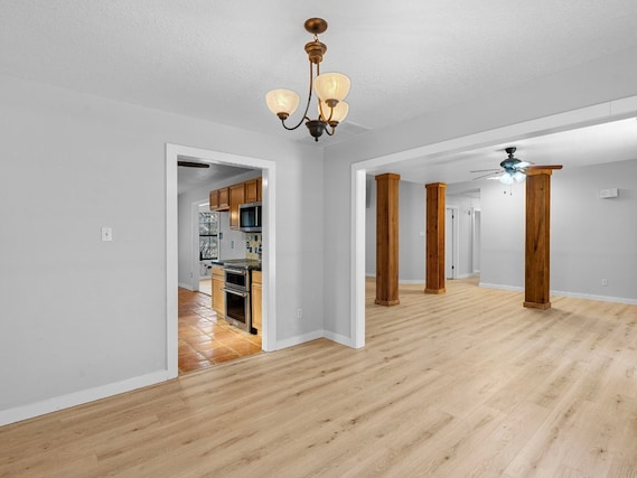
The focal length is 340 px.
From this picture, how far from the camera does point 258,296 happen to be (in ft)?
14.6

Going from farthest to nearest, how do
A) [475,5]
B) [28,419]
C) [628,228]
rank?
1. [628,228]
2. [28,419]
3. [475,5]

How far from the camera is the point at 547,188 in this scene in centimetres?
590

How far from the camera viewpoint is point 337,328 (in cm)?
422

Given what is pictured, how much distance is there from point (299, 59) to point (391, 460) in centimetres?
257

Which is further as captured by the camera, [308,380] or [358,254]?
[358,254]

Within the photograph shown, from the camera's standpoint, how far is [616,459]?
76.8 inches

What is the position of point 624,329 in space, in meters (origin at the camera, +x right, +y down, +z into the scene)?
(4.18, 1.24, 4.50)

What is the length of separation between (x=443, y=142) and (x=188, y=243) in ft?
24.3

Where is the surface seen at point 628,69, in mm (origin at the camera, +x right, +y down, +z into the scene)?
(1961, -1068, 2077)

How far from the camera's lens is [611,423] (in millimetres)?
2312

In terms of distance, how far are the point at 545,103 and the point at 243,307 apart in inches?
159

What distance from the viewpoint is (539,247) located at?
5924 mm

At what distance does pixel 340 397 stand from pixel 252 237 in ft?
11.9

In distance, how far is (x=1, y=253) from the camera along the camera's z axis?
8.20ft

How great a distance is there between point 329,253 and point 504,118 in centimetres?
242

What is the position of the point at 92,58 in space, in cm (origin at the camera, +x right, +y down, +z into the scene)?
(-147, -118, 227)

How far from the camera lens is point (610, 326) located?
4.67m

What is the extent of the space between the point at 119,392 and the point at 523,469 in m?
3.03

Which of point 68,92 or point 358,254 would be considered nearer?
point 68,92

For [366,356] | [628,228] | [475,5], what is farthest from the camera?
[628,228]

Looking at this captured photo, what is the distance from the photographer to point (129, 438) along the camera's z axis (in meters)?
2.30

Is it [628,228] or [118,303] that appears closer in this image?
[118,303]
